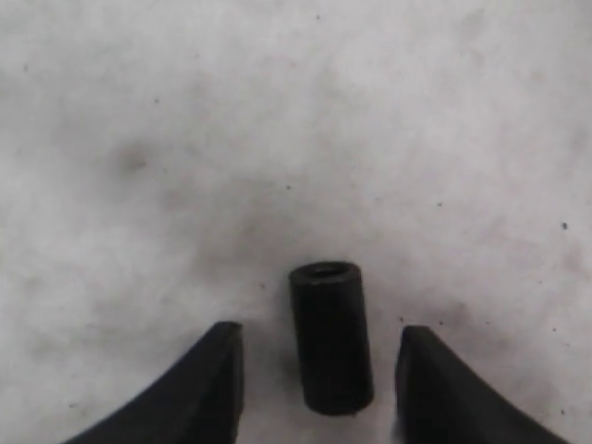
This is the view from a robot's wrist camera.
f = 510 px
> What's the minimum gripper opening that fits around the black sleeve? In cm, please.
1.6 cm
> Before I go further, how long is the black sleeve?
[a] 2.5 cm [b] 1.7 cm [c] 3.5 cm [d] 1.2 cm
[c]
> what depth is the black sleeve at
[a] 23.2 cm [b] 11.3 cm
[b]
